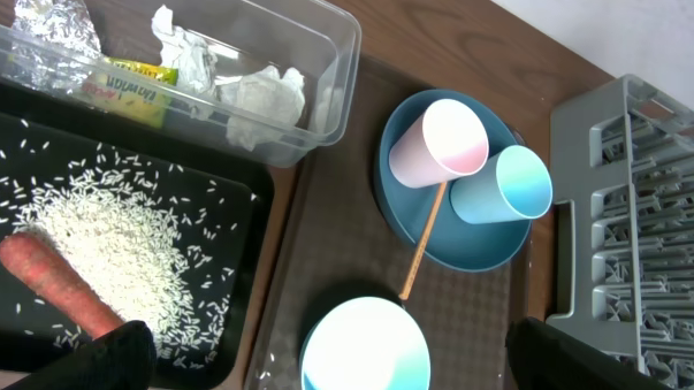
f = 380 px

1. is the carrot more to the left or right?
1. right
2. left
2.
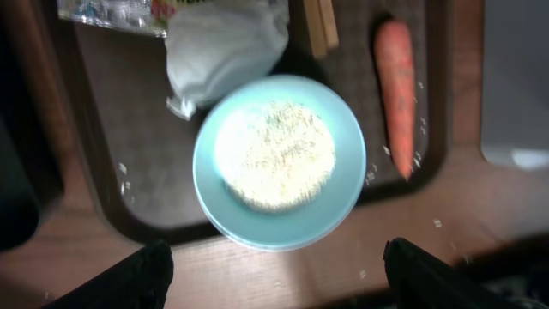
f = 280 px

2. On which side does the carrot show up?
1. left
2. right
2.
